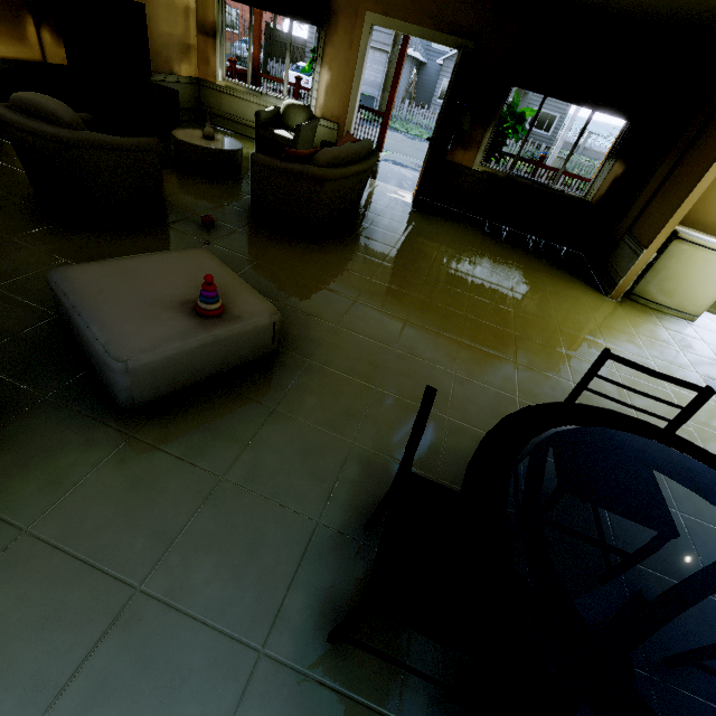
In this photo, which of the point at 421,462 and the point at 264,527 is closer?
the point at 264,527

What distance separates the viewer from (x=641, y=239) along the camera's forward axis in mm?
4664

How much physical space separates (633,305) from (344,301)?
13.9 feet

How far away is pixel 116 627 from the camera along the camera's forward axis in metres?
1.21

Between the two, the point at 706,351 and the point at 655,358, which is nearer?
the point at 655,358

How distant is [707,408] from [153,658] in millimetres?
4391

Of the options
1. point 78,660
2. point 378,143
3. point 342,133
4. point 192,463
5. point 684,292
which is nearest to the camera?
point 78,660

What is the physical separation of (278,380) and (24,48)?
217 inches

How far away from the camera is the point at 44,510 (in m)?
1.42

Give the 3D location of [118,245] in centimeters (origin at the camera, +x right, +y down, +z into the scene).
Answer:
(-201, -94, 299)

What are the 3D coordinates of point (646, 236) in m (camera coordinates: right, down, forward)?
(3.70, -1.56, 4.59)

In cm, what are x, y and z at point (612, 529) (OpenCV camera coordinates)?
(141, 95, 199)

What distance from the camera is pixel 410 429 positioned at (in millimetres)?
2203

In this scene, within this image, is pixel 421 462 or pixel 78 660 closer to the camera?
pixel 78 660

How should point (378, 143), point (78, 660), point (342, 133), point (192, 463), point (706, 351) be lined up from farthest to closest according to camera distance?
point (378, 143)
point (342, 133)
point (706, 351)
point (192, 463)
point (78, 660)

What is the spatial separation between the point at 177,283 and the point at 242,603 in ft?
5.54

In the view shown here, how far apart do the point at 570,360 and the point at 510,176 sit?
3.96 metres

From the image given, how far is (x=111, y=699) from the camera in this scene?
1.08 meters

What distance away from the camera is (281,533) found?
1562 mm

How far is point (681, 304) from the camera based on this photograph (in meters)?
4.84

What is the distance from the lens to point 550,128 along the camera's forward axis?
91.8 ft

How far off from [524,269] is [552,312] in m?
1.17

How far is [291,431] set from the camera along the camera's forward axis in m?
1.98
